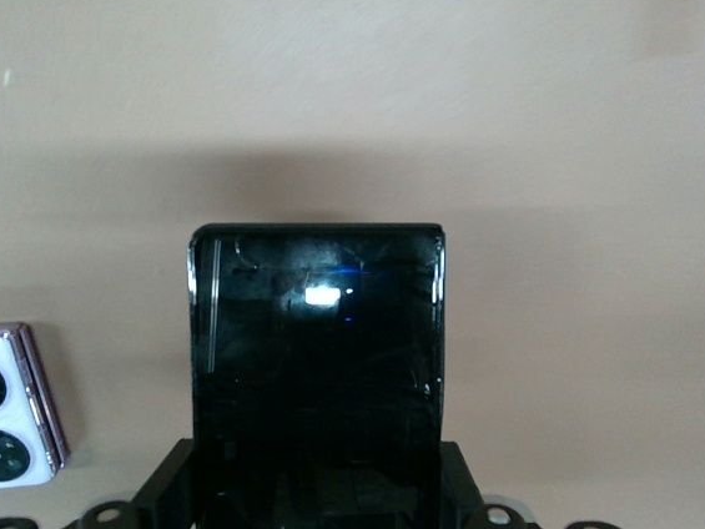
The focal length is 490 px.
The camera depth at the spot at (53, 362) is 23.7 cm.
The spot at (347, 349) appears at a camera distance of 13.2 cm.
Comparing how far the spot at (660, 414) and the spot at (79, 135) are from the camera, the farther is the spot at (660, 414).
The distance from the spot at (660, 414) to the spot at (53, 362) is 33.0 cm.
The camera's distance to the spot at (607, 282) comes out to 24.5 cm.
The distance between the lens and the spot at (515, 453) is 27.4 cm.
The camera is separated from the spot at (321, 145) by 21.4 cm.
